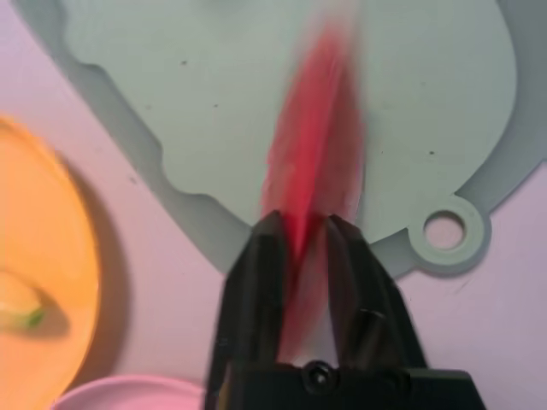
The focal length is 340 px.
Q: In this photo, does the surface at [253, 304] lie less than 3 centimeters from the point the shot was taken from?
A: no
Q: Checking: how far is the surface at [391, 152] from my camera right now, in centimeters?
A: I'd estimate 15.9 centimeters.
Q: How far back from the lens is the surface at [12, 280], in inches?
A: That's 7.9 inches.
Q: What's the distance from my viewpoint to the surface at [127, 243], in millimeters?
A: Its depth is about 196 millimeters.
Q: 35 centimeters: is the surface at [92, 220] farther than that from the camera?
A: no
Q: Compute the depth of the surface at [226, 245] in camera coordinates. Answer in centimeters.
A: Roughly 18.1 centimeters from the viewpoint.
